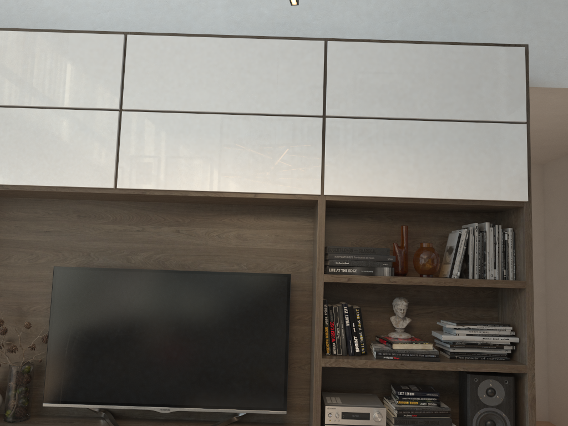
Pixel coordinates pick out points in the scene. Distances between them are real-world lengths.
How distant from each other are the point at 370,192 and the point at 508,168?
69cm

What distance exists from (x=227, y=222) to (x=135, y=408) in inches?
41.3

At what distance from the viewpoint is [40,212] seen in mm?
2693

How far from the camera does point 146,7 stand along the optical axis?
111 inches

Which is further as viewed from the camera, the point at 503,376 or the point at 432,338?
the point at 432,338

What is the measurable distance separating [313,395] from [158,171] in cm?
129

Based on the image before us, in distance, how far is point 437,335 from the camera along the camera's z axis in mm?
2452

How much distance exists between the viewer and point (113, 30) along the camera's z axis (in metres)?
2.82

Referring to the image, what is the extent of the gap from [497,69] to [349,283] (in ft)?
4.33

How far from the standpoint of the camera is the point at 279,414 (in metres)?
2.58

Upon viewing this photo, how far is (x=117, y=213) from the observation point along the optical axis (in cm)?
269

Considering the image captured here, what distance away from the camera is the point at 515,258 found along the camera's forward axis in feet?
8.05

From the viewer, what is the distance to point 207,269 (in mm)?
2662

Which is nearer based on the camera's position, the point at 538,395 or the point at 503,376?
the point at 503,376

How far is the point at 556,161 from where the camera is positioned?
14.9ft

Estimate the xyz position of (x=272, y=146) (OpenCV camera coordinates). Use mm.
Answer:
(-55, -325, 2395)

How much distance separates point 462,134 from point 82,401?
230 centimetres

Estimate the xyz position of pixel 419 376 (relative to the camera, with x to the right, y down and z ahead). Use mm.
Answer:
(718, 868, 2605)

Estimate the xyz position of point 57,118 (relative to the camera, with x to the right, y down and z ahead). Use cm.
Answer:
(-111, -46, 241)

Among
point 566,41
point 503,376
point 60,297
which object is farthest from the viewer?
point 566,41

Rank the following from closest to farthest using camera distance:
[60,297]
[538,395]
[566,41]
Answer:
[60,297] < [566,41] < [538,395]

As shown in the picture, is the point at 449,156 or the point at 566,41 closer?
the point at 449,156

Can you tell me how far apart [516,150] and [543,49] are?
0.83 meters
